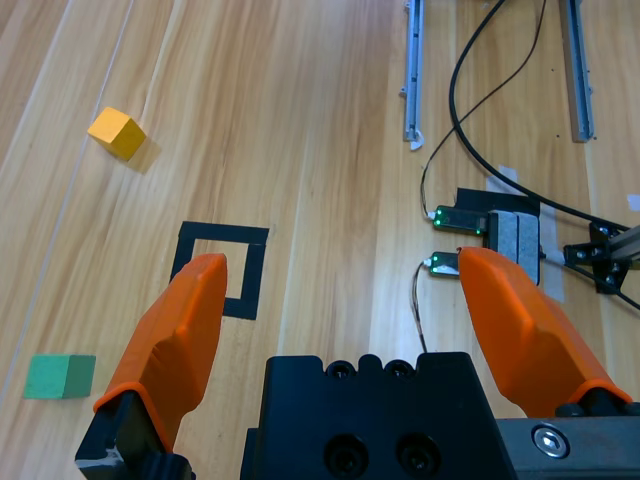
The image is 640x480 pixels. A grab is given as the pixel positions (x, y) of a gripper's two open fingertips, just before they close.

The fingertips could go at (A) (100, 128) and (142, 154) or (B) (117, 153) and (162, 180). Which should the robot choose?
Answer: A

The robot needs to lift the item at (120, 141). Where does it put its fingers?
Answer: [[105, 158], [139, 120]]

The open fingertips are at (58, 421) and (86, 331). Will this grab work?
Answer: Yes

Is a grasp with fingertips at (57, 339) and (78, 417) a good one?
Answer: Yes

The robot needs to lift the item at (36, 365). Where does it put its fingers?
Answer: [[54, 421], [81, 333]]

